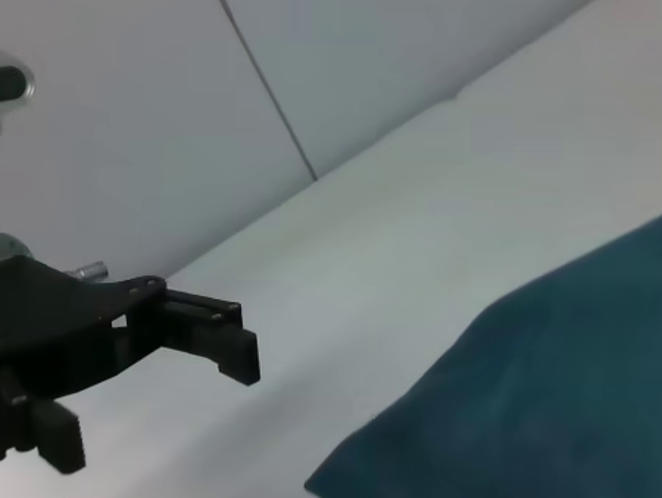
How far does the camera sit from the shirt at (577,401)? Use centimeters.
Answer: 42.1 centimeters
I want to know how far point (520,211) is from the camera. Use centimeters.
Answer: 62.1 centimeters
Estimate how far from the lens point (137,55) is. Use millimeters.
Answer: 805 millimeters
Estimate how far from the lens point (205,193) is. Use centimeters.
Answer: 86.8 centimeters
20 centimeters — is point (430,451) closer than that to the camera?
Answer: no
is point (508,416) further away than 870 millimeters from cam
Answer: no
